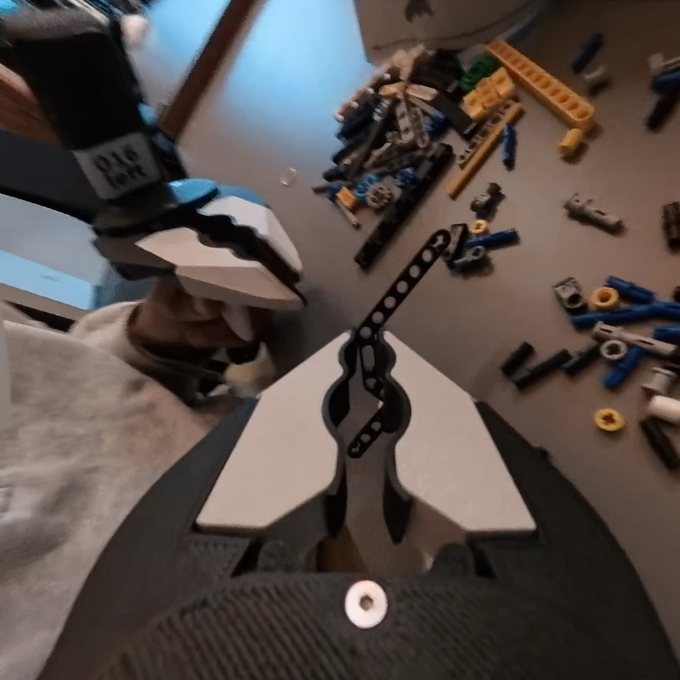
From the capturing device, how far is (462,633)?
1.69 inches

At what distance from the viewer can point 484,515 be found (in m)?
0.061

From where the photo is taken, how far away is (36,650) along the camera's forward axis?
16.2cm

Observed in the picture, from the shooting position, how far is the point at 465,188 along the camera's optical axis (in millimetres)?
198

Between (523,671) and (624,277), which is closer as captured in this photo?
(523,671)

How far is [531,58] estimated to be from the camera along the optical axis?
19.6 cm

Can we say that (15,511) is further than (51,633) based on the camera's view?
Yes

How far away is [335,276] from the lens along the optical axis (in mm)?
253

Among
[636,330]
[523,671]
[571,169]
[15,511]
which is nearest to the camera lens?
[523,671]

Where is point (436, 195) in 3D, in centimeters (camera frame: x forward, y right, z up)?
(21.2, 5.9, 8.6)

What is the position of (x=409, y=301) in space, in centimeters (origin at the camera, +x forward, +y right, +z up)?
(19.9, 4.1, 2.2)

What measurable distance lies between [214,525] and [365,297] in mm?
177

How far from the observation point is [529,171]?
174mm

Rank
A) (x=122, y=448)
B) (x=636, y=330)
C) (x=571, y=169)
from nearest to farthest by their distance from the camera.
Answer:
1. (x=636, y=330)
2. (x=571, y=169)
3. (x=122, y=448)

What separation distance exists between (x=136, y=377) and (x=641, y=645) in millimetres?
328

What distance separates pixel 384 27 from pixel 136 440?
360mm

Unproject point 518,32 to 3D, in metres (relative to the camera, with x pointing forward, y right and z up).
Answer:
(0.209, 0.106, 0.179)

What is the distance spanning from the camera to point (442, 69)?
234 millimetres

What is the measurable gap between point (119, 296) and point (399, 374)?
3337mm

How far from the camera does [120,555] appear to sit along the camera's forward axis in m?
0.060

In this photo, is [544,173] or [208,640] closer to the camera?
[208,640]

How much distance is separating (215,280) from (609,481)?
0.176 meters

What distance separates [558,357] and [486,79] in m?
0.171
